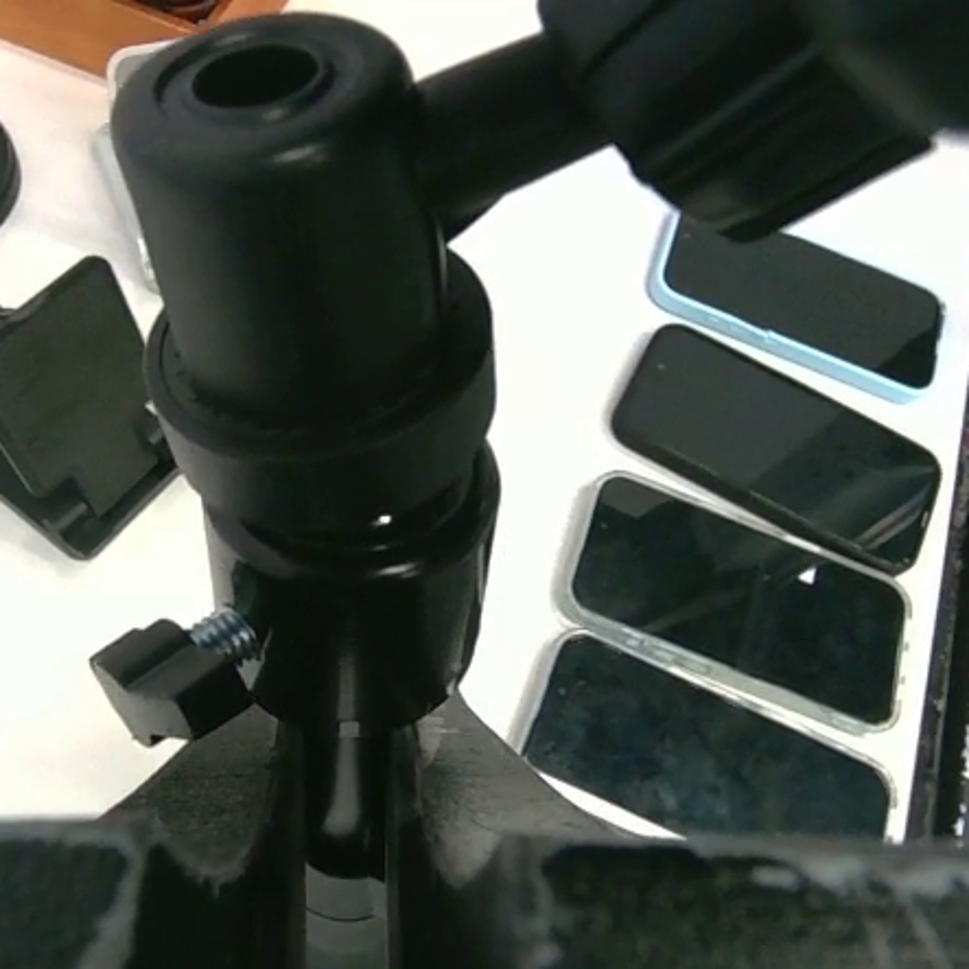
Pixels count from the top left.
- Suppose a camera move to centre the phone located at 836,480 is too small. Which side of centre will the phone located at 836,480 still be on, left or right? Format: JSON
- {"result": "right"}
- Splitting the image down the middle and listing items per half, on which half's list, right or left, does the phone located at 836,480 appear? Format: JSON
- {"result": "right"}
